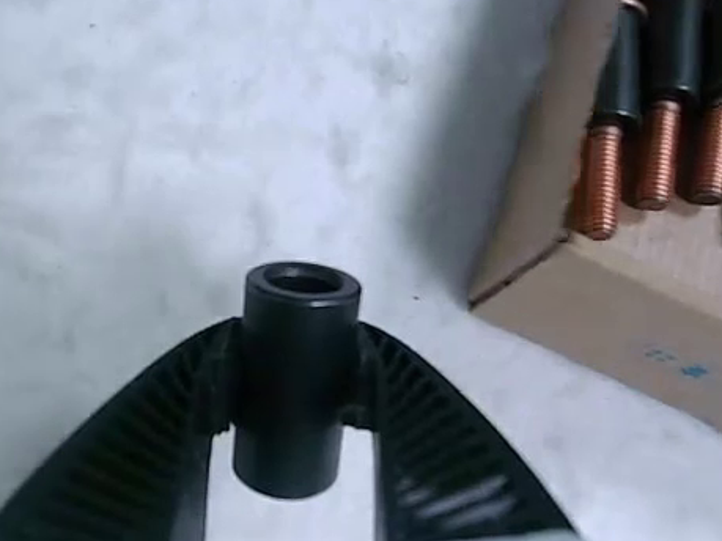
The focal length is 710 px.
Comparing how far pixel [310, 301] and pixel [123, 22] are from the camera, the nearer is pixel [310, 301].
Checking pixel [705, 43] against pixel [276, 442], the one with less depth is pixel [276, 442].
The Euclidean distance from pixel [685, 170] to pixel [58, 154] measures 17.8 cm.
The additional distance from the camera to pixel [58, 154], beyond pixel [101, 467], is 9.1 cm.
Along the camera's viewing axis, pixel [685, 170] is 21.3 cm out.
